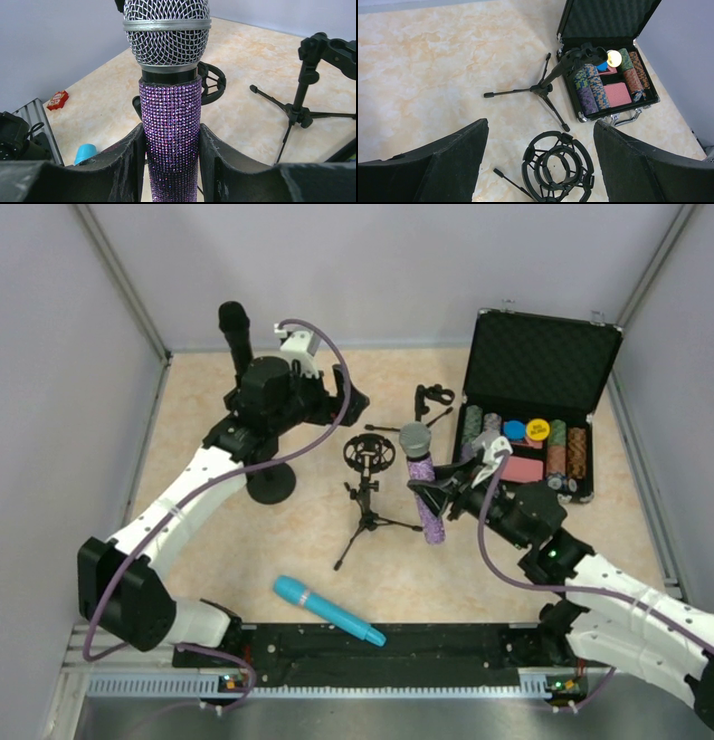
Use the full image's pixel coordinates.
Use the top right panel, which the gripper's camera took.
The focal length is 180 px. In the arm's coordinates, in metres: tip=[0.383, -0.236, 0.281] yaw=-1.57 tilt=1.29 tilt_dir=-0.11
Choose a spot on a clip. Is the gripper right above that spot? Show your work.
Clip: pixel (555, 73)
Where the gripper would land: (497, 156)
Offset right in the image ≈ 0.077 m
Offset up in the image ≈ 0.137 m
Image right, in the arm's axes = (cos(yaw), sin(yaw)) = (cos(-1.57), sin(-1.57)) = (0.001, -1.000)
Image up, in the arm's axes = (-sin(yaw), cos(yaw)) = (1.000, 0.001)
Move = offset right × image right + offset up × image up = 0.077 × (0.001, -1.000) + 0.137 × (1.000, 0.001) = (0.137, -0.077) m
Goal = tip + move = (0.383, -0.236) + (0.137, -0.077) = (0.520, -0.313) m
Length of the move = √(0.137² + (-0.077)²) = 0.157 m
Lined up (within 0.02 m)? 0.157 ≥ 0.02, so no
